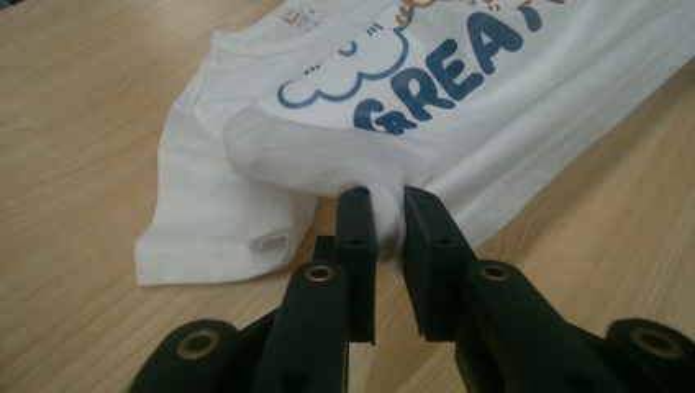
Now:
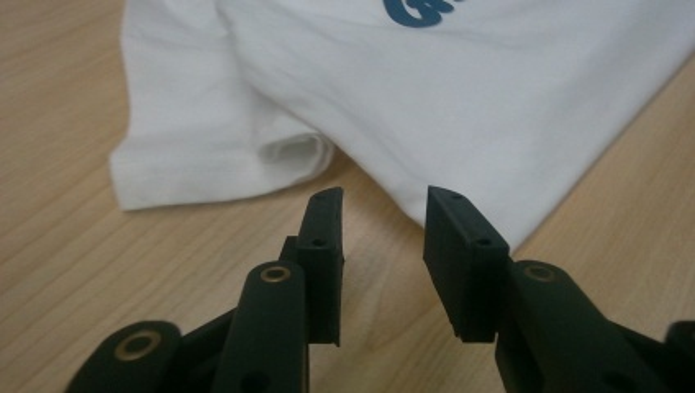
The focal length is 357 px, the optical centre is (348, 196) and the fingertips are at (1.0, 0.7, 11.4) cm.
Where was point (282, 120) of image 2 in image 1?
[266, 219]
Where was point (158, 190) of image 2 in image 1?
[167, 272]
